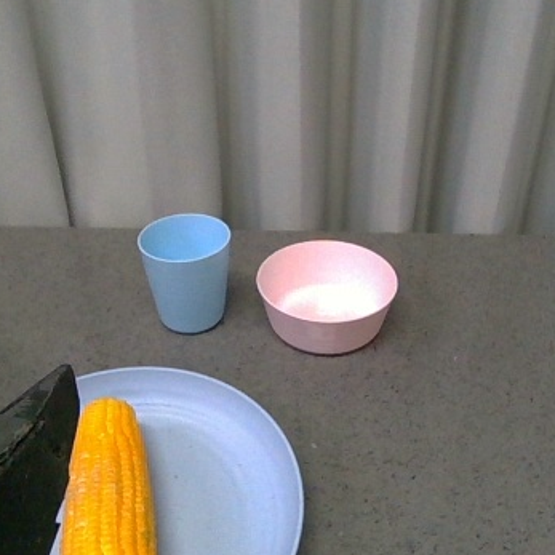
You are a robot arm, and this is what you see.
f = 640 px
how much do we shift the wrist sideways to center the fingers on the corn at pixel (x=107, y=543)
Use centimeters. Round it. Leave out the unit. Use signs: + is left. +9
Distance the end effector must still advance to draw even with the corn at pixel (x=107, y=543)? Use centimeters. Round it. Leave out the unit. 13
For the gripper to line up with the corn at pixel (x=107, y=543), what vertical move in the gripper's own frame is needed? Use centimeters. Round it. Leave out the unit. Positive means down. +23
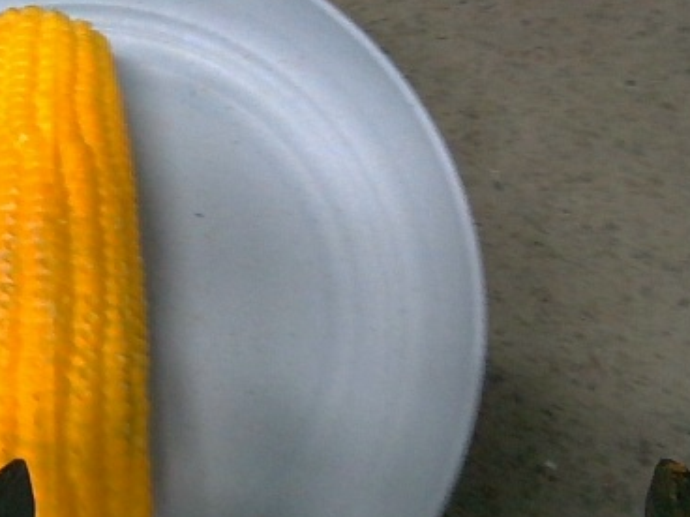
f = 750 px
how much do we shift the wrist sideways to center the fingers on the corn at pixel (x=42, y=349)
Use centimeters. Round it. Leave out the unit. Count left as positive. +6
Distance the end effector must still advance to draw even with the corn at pixel (x=42, y=349)? Use centimeters. Round it. Leave out the unit. 6
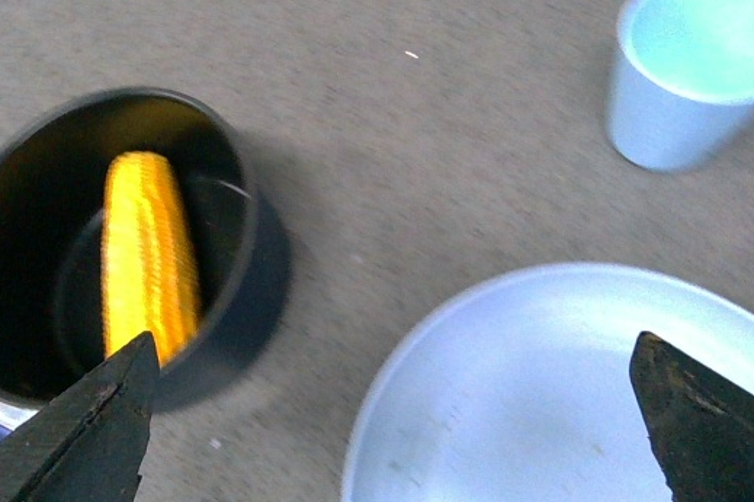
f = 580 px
how much do we shift the wrist sideways to center the fingers on the corn at pixel (x=148, y=261)
Use centimeters. Round it. Leave out the unit. Positive means left. +11
Distance the end effector must still advance to draw even with the corn at pixel (x=148, y=261)? Use centimeters. Round it. Leave out the unit. 18
